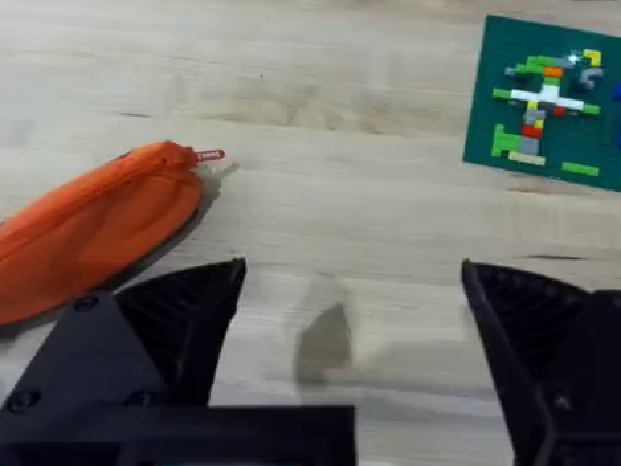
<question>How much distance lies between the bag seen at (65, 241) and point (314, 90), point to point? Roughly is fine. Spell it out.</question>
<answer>Twenty-five centimetres.</answer>
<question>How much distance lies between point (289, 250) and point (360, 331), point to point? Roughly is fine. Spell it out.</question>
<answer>Nine centimetres.</answer>
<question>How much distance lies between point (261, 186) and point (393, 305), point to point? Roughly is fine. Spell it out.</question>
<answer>Sixteen centimetres.</answer>
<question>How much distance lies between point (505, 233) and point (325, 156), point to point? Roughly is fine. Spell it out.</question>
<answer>Eighteen centimetres.</answer>
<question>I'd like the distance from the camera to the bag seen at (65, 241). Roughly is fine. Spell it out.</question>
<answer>Thirty-seven centimetres.</answer>
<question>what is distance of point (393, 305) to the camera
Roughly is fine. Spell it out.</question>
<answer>Forty-one centimetres.</answer>
